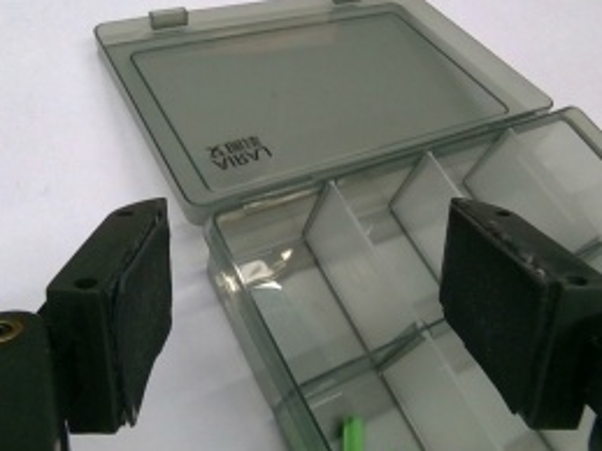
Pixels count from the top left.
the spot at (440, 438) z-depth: 17.5 centimeters
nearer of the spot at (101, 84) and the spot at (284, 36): The spot at (101, 84)
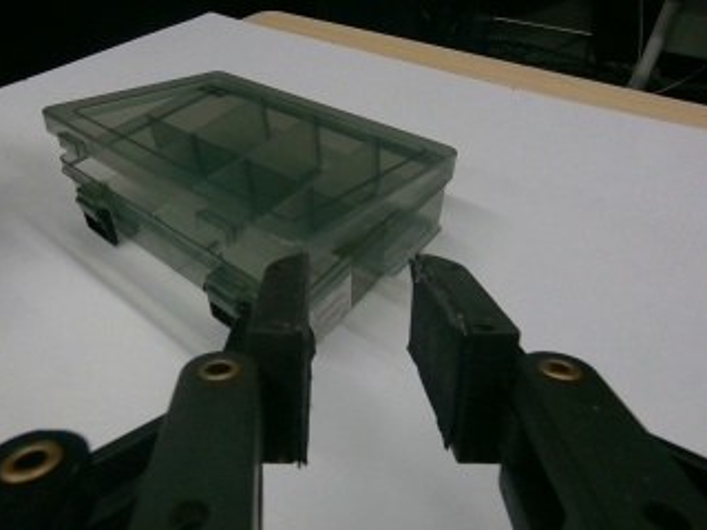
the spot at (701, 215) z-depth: 29.3 centimeters
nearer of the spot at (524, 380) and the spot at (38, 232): The spot at (524, 380)
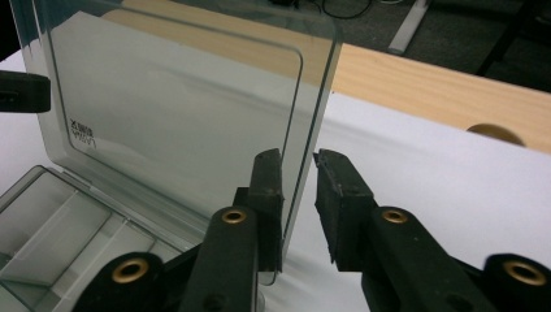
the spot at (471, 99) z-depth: 27.9 centimeters
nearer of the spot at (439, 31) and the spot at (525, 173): The spot at (525, 173)
